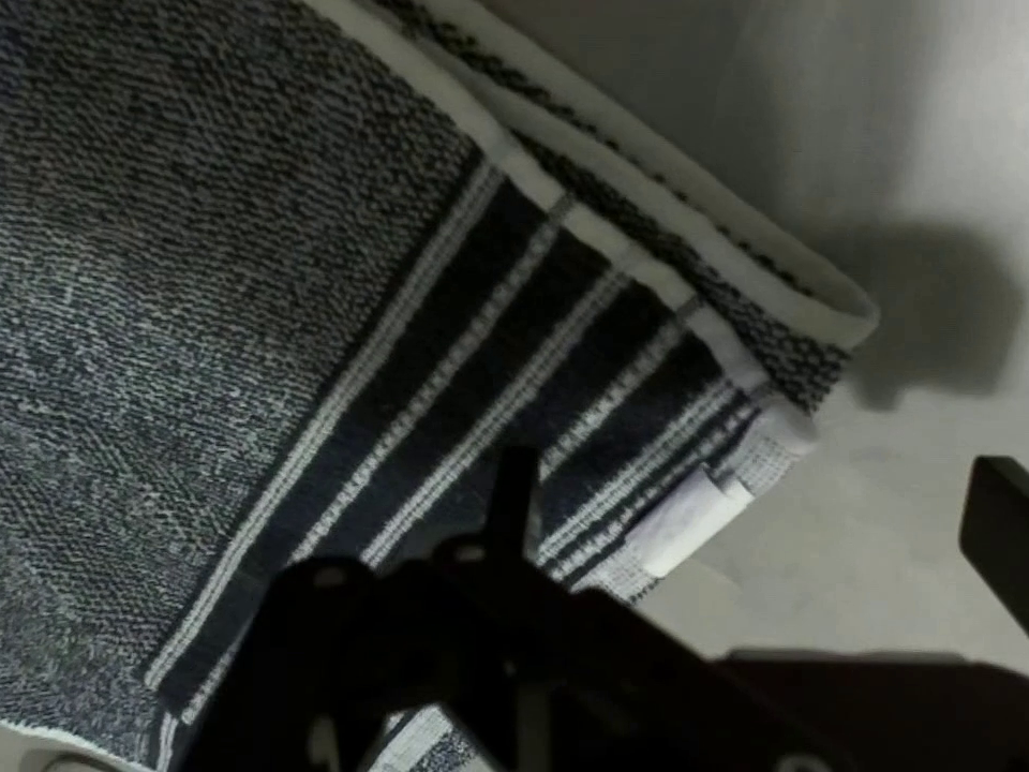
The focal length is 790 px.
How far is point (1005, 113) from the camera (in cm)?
16.7
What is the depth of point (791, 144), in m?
0.180
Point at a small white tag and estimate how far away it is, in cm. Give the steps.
Pixel: (701, 507)
Opposite edges: (666, 495), (705, 541)
Apparent size = sqrt((705 - 666)^2 + (541 - 495)^2) = 60 px
Physical size: about 1.6 cm
Distance from the camera = focal length * physical size / apparent size = 790 * 1.6 / 60 = 21.1 cm
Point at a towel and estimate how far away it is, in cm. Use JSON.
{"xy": [348, 264], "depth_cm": 21.0}
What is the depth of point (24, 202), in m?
0.230
